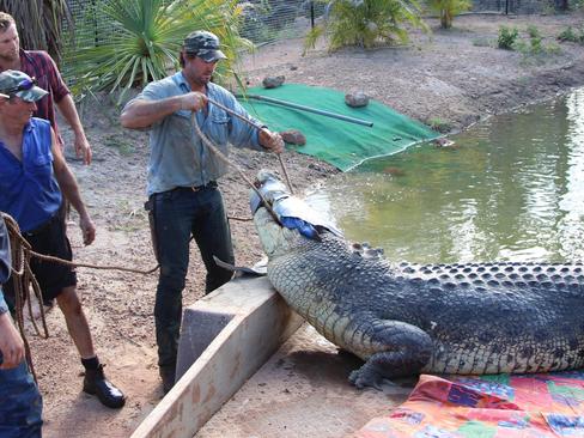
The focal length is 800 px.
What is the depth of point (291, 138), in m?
9.38
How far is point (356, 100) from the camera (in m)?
10.79
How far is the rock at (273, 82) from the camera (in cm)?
1082.0
